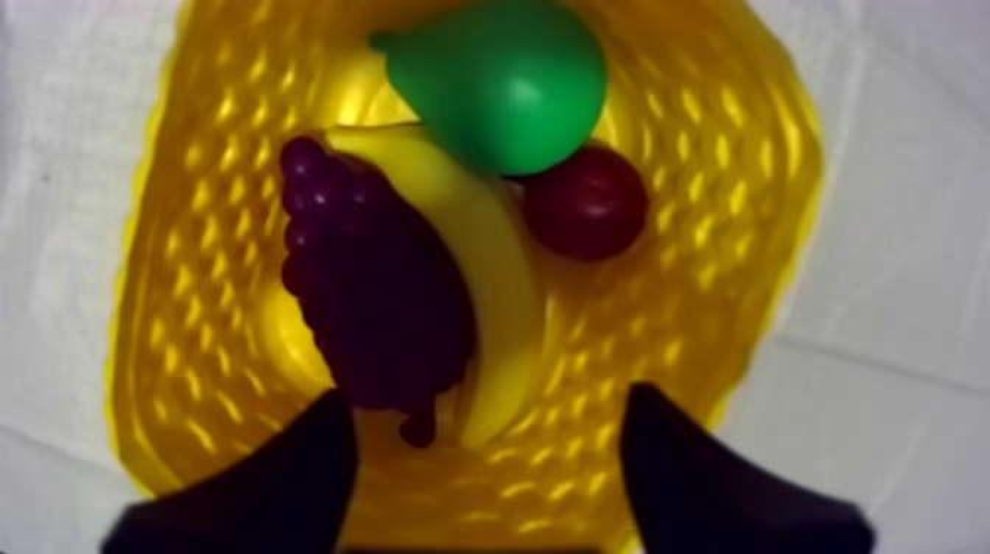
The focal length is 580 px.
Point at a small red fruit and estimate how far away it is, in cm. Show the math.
Pixel: (588, 201)
Edge pixels: (532, 234), (642, 180)
Apparent size = sqrt((642 - 532)**2 + (234 - 180)**2) = 123 px
Actual size ~ 4.5 cm
Distance from the camera = focal length * actual size / apparent size = 580 * 4.5 / 123 = 21.2 cm
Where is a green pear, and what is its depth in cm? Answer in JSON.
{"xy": [508, 83], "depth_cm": 16.6}
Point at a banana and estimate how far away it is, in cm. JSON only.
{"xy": [472, 265], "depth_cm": 20.4}
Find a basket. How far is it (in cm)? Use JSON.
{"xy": [709, 295], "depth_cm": 18.5}
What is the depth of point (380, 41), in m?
0.202
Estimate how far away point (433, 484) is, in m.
0.210
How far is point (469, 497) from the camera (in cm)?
20.8
